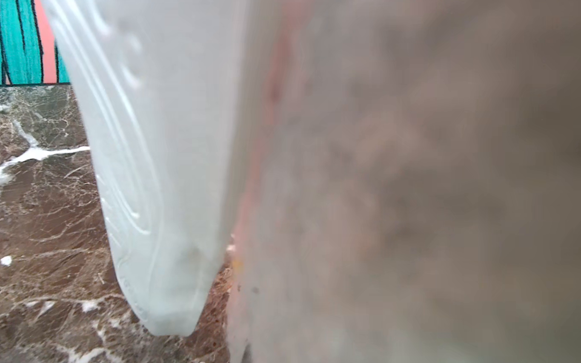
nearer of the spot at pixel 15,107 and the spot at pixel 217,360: the spot at pixel 217,360
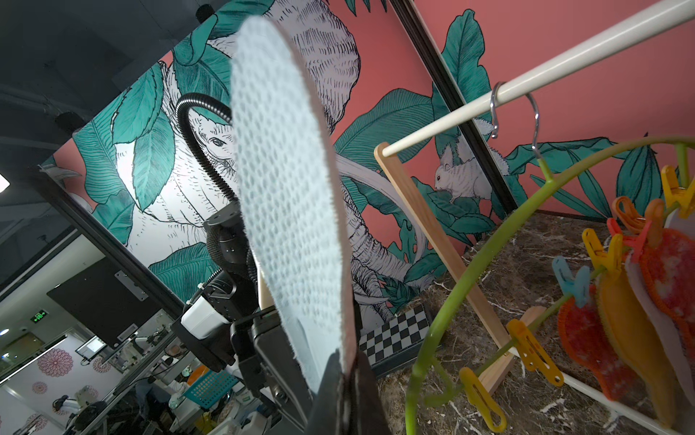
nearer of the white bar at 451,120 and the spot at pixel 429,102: the white bar at 451,120
